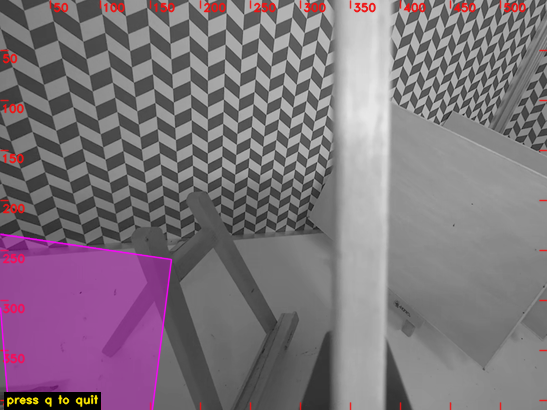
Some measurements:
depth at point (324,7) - 49.1 centimetres
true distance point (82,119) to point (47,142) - 6.3 centimetres
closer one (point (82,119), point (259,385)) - point (259,385)
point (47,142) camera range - 51.0 centimetres
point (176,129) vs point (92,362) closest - point (92,362)
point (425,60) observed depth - 59.2 centimetres
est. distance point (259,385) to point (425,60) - 67.9 centimetres
